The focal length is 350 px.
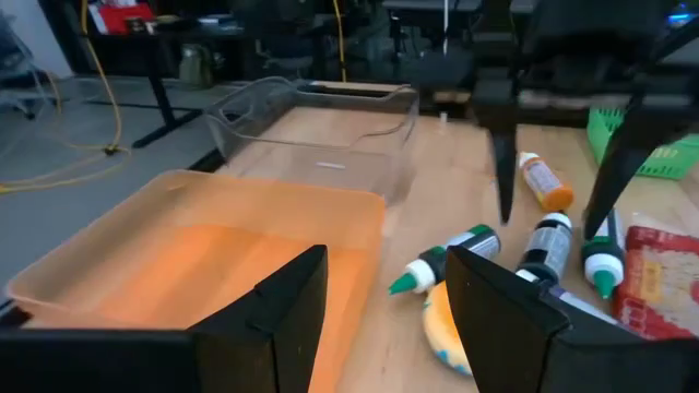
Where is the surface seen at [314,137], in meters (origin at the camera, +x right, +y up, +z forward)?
(-0.068, 0.111, 0.621)

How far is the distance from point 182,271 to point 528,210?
393 millimetres

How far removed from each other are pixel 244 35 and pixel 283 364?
92.18 inches

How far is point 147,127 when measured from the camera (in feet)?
9.569

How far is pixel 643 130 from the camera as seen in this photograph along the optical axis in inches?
7.53

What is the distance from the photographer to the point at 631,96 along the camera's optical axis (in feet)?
0.643

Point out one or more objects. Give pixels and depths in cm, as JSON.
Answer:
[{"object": "orange tray", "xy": [187, 257], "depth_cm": 37.7}]

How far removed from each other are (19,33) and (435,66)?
4997 mm

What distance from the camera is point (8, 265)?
5.312ft

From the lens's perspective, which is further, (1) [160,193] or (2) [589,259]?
(1) [160,193]

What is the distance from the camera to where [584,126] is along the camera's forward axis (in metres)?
0.601

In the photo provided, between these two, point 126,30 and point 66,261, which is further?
point 126,30

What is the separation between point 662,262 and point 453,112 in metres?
0.411

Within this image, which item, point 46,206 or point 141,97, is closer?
point 46,206

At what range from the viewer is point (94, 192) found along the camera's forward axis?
2.120 meters

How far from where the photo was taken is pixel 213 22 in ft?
7.429

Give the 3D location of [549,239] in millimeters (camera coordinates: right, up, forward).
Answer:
(183, -37, 327)

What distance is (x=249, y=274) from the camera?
35.3 centimetres
